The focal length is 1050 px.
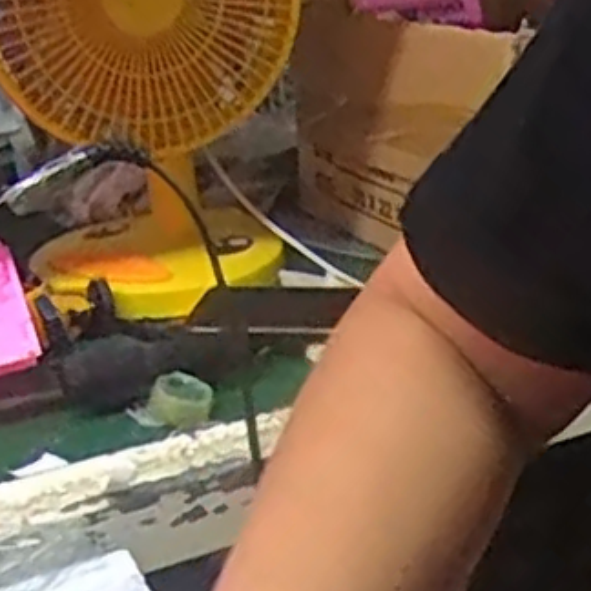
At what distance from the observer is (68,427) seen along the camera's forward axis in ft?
1.960

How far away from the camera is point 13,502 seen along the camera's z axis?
50.9 centimetres

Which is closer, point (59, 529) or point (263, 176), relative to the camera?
point (59, 529)

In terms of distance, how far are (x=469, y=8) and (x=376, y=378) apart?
0.666 m

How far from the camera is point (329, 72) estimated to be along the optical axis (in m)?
0.879

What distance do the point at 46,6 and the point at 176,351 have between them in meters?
0.235

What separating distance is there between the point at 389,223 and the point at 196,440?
0.336 meters

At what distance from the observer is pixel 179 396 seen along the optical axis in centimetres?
59.0

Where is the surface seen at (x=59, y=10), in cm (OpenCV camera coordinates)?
(-15.1, -18.3, 67.0)

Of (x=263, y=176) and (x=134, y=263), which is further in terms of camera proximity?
(x=263, y=176)

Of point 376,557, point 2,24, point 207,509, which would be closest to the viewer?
point 376,557

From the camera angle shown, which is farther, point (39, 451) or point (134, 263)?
point (134, 263)

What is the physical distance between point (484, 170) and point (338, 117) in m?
0.567

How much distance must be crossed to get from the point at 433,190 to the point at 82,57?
40.9 centimetres

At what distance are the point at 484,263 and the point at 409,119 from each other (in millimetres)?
482

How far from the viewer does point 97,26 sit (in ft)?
2.253

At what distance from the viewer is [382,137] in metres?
0.789

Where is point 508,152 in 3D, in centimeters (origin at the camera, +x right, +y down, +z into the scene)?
(6.4, -4.3, 31.5)

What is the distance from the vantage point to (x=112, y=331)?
0.718 metres

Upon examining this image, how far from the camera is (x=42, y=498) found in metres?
0.510

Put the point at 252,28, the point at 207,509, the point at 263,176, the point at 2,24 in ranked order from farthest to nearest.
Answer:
the point at 263,176
the point at 252,28
the point at 2,24
the point at 207,509

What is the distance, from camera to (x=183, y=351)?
0.645 meters

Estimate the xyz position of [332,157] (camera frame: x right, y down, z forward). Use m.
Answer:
(0.032, -0.116, 0.885)
